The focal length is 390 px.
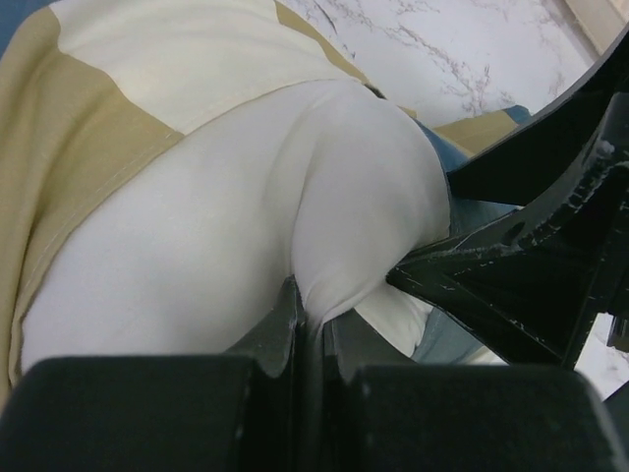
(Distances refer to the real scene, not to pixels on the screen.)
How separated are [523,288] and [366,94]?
0.367 ft

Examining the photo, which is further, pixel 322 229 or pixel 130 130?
pixel 130 130

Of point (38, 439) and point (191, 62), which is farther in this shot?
point (191, 62)

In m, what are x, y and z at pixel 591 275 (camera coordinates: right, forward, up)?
(0.070, 0.098, -0.010)

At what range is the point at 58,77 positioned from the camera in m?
0.175

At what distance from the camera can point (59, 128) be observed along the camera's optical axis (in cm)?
16.8

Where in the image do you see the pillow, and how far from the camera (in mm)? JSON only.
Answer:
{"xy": [226, 226], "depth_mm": 154}

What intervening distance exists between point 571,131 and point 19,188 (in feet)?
0.773

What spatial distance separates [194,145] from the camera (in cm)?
16.3

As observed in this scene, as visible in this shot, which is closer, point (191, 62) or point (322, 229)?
point (322, 229)

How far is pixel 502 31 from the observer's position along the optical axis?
457 millimetres

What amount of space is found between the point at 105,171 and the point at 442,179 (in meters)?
0.147

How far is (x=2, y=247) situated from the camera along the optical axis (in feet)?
0.510

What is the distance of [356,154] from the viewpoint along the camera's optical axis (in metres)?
0.156

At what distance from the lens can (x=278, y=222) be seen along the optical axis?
0.510 feet

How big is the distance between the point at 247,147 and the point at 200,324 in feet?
0.247

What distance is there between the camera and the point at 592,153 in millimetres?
78

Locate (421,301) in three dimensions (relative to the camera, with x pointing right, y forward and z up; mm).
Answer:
(44, 169, -28)
